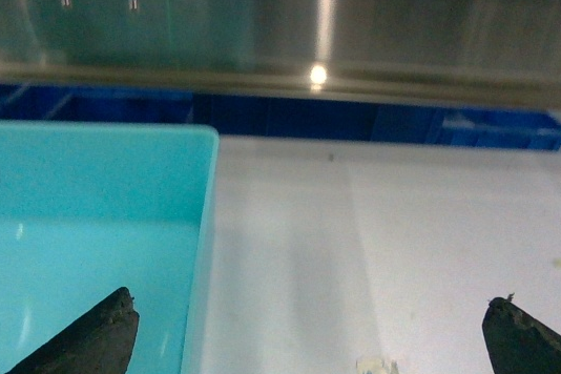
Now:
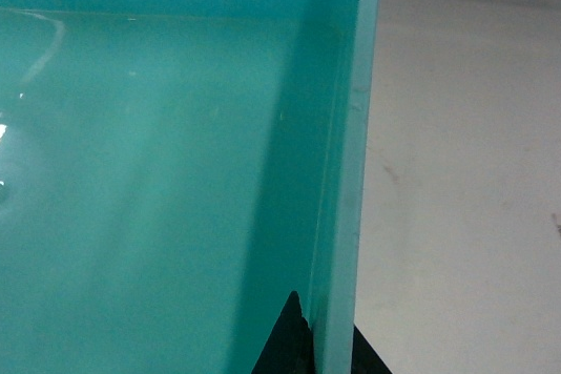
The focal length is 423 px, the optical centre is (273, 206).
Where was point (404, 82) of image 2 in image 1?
[274, 188]
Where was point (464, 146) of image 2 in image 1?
[322, 226]
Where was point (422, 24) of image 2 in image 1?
[283, 149]
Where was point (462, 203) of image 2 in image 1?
[325, 264]
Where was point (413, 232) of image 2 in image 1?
[292, 289]
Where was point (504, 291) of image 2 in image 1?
[363, 320]
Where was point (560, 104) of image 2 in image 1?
[382, 192]
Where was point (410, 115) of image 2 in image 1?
[281, 209]
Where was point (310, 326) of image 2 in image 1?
on the gripper
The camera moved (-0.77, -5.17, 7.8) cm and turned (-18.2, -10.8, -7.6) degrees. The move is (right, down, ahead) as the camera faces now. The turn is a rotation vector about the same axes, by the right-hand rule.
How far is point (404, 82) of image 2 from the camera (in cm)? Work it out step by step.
In image 1: (274, 188)
Lens distortion: small
With the camera's turn undone = (274, 188) rotated by (18.2, 10.8, 7.6) degrees = (370, 51)
Parallax in x = 370 - 404 = -34 px
Pixels from centre = 370 - 273 = 97 px
Depth = (focal length × move right - pixels from centre × move ahead) / parallax = (423 × (-0.77) - 97 × 7.8) / (-34) = (-325.71 - 756.6) / (-34) = -1082.31 / (-34) = 31.8 cm
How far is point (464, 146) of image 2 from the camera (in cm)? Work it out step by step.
In image 1: (322, 226)
Lens distortion: small
With the camera's turn undone = (322, 226) rotated by (18.2, 10.8, 7.6) degrees = (415, 99)
Parallax in x = 415 - 464 = -49 px
Pixels from centre = 415 - 273 = 142 px
Depth = (focal length × move right - pixels from centre × move ahead) / parallax = (423 × (-0.77) - 142 × 7.8) / (-49) = (-325.71 - 1107.6) / (-49) = -1433.31 / (-49) = 29.3 cm
